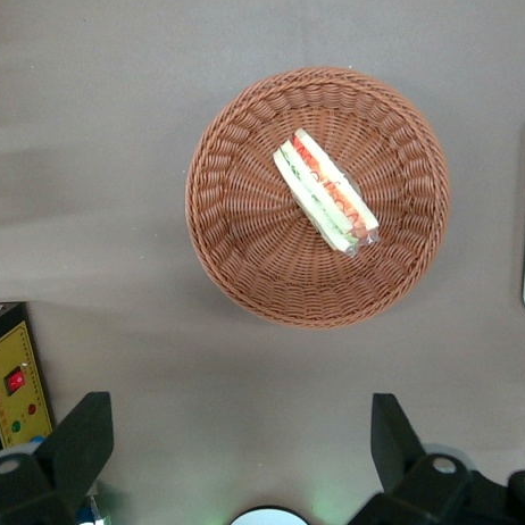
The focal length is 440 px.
1. how far to strafe and how far to raise or lower to aim at the sandwich at (324,191)
A. 2.4 inches to the left / 2.8 inches up
B. 2.4 inches to the left / 2.8 inches down
C. 2.4 inches to the right / 2.8 inches up
D. 2.4 inches to the right / 2.8 inches down
C
2. Is the reddish-brown wicker basket at (230,253) found on the right side of the jaws from the camera's view?
A. No
B. Yes
A
3. how far ahead along the gripper direction is the reddish-brown wicker basket at (230,253)
A. 7.3 inches
B. 15.2 inches
C. 3.5 inches
B
4. what is distance of the sandwich at (324,191) to the camera
A. 37.9 inches
B. 176.5 inches
C. 17.6 inches
D. 81.8 inches
C
